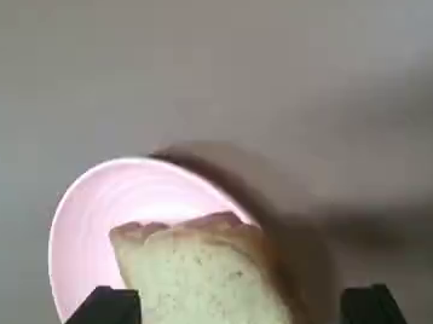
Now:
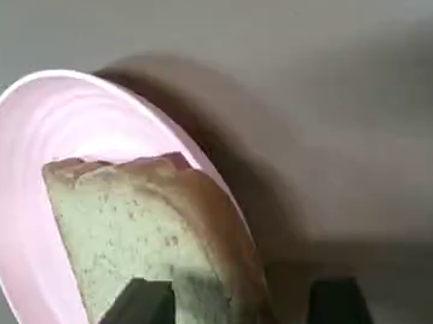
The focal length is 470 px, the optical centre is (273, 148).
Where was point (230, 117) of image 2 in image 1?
[260, 184]
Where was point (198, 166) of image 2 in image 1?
[248, 221]
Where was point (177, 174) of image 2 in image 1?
[232, 229]
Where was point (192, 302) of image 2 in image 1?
[252, 317]
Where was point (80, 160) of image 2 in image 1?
[137, 224]
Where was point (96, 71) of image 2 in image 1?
[150, 154]
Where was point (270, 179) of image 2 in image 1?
[293, 226]
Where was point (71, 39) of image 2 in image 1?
[127, 132]
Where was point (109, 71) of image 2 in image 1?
[160, 155]
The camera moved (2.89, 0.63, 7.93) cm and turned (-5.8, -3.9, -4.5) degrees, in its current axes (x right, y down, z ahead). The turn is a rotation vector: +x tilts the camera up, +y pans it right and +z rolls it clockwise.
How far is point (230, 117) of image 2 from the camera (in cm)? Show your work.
Match in image 1: (260, 184)
Lens distortion: small
Corrected for the turn = (260, 184) rotated by (5.8, 3.9, 4.5) degrees = (291, 137)
Disparity in x = 291 − 230 = 61 px
Pixels from centre = 291 − 273 = 18 px
Depth = (focal length × move right − pixels from centre × move ahead) ÷ disparity = (470 × 2.89 − 18 × 7.93) ÷ 61 = (1358.3 − 142.74) ÷ 61 = 1215.56 ÷ 61 = 19.9 cm
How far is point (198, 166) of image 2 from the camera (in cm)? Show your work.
Match in image 1: (248, 221)
Lens distortion: small
Corrected for the turn = (248, 221) rotated by (5.8, 3.9, 4.5) degrees = (276, 172)
Disparity in x = 276 − 198 = 78 px
Pixels from centre = 276 − 273 = 3 px
Depth = (focal length × move right − pixels from centre × move ahead) ÷ disparity = (470 × 2.89 − 3 × 7.93) ÷ 78 = (1358.3 − 23.79) ÷ 78 = 1334.51 ÷ 78 = 17.1 cm
